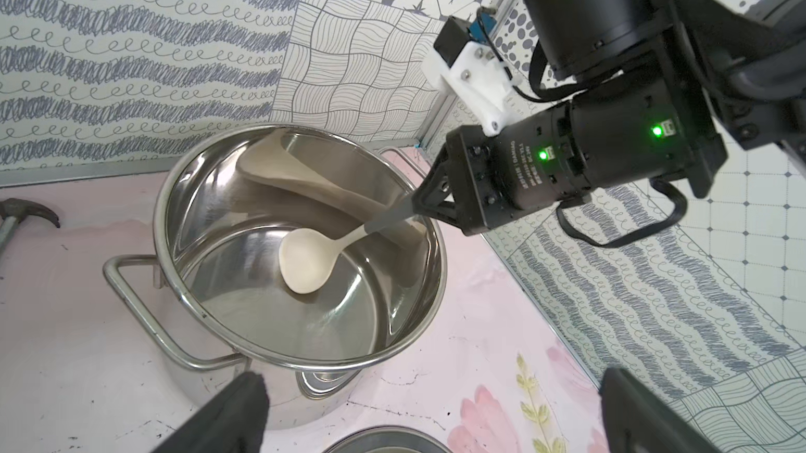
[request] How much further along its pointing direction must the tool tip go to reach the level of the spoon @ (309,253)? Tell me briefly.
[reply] Something like 31.2 cm.
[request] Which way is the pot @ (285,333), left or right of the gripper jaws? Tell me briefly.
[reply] Pretty sure it's left.
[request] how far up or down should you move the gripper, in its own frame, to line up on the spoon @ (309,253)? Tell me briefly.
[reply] Go 18.6 cm down.
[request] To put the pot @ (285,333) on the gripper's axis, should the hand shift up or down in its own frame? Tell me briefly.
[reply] Shift down.
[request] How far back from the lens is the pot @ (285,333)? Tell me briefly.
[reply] The camera is 41.2 cm from the pot @ (285,333).
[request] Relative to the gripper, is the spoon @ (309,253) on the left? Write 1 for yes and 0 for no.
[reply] 1
